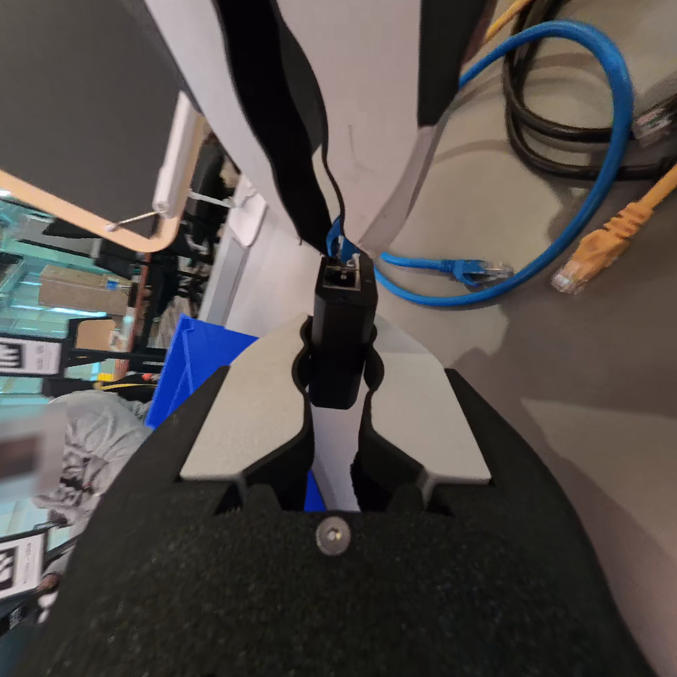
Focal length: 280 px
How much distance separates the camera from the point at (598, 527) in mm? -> about 120 millimeters
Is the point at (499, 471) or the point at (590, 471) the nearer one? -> the point at (499, 471)
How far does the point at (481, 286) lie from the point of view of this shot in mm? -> about 172 millimeters
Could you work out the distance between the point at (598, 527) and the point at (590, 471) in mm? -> about 22 millimeters
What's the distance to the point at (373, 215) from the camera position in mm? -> about 78 millimeters
